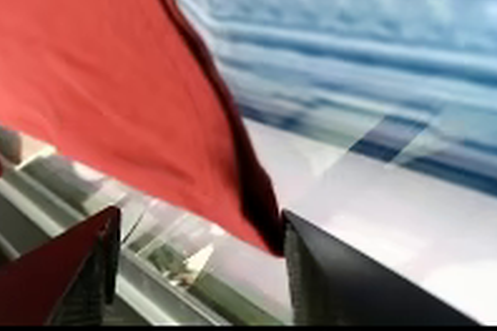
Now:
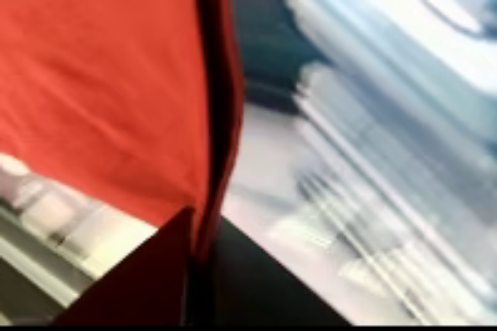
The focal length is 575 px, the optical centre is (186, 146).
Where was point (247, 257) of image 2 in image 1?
on the gripper
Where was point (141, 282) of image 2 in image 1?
on the gripper
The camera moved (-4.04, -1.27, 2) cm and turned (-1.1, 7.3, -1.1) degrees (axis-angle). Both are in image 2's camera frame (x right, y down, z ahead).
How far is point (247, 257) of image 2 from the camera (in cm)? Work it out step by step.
Same point in image 1: it moves with the camera, so can't triangulate
Depth ≈ 15.5 cm
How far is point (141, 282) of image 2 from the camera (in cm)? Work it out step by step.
Same point in image 1: it moves with the camera, so can't triangulate
Depth ≈ 14.0 cm
